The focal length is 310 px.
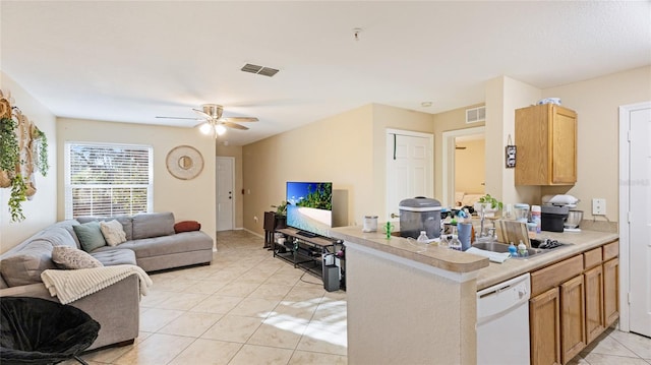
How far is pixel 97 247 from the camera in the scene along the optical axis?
164 inches

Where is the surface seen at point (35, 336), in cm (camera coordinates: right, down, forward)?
(-178, 94, 188)

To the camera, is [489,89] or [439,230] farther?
[489,89]

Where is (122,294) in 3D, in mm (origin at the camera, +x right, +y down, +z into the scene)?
(-1704, 939, 2572)

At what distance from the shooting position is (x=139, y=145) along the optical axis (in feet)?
17.5

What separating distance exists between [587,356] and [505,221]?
1184mm

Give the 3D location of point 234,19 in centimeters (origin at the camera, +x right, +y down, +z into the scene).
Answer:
(-56, -100, 189)

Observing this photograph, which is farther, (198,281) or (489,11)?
(198,281)

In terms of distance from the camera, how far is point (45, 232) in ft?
11.2

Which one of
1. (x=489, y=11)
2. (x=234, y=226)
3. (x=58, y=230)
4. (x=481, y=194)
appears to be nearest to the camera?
(x=489, y=11)

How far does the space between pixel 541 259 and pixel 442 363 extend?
980 millimetres

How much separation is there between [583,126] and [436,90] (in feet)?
4.67

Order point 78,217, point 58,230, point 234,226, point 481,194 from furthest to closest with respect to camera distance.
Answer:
point 234,226
point 481,194
point 78,217
point 58,230

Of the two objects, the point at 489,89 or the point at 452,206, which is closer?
the point at 489,89

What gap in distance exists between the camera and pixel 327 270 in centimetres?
375

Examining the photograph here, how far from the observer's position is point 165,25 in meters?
1.96

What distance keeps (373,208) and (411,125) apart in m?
1.34

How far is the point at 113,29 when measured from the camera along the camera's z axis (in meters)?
2.02

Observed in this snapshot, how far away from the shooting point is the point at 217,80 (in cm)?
299

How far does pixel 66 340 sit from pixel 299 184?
3.59 metres

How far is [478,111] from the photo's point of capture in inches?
153

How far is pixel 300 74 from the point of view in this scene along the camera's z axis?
2.87 metres

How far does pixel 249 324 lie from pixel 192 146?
389 cm
